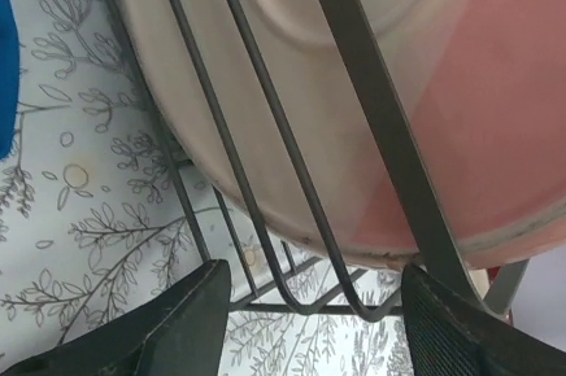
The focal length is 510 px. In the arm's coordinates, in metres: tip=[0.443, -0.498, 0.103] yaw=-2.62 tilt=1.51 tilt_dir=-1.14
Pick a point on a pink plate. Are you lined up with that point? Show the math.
Pink plate: at (565, 66)
Where the gripper would land if lowered vertically: (312, 272)
Error right in the image ~ -0.013 m, ignoring height (the point only appears right of the landing spot because of the viewpoint)
Error up in the image ~ 0.024 m
Image right, in the arm's axes = (cos(yaw), sin(yaw)) = (cos(-2.62), sin(-2.62)) = (-0.867, -0.498)
Image up, in the arm's axes = (-sin(yaw), cos(yaw)) = (0.498, -0.867)
Move = error right * image right + error up * image up = -0.013 * (-0.867, -0.498) + 0.024 * (0.498, -0.867) = (0.023, -0.014) m
New position = tip + move = (0.443, -0.498) + (0.023, -0.014) = (0.466, -0.512) m
Distance to move = sqrt(0.023**2 + (-0.014)**2) = 0.027 m
Lined up (within 0.02 m)? 0.027 >= 0.02, so no
